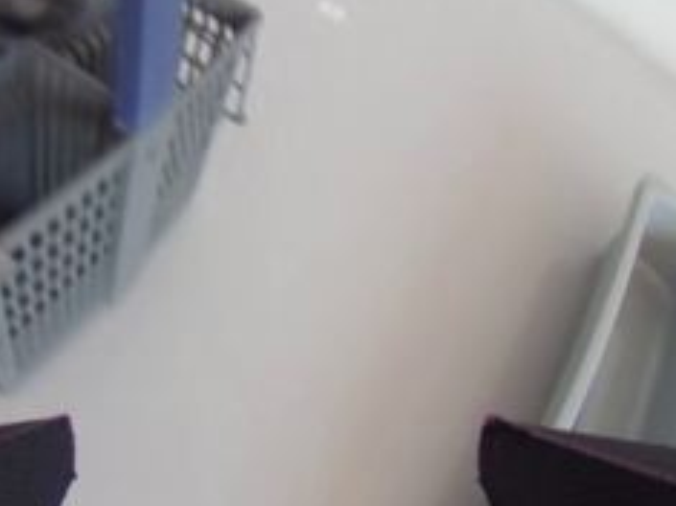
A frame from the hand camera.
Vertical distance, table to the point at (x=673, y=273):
2.1 centimeters.
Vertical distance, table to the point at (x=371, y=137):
0.0 centimeters.
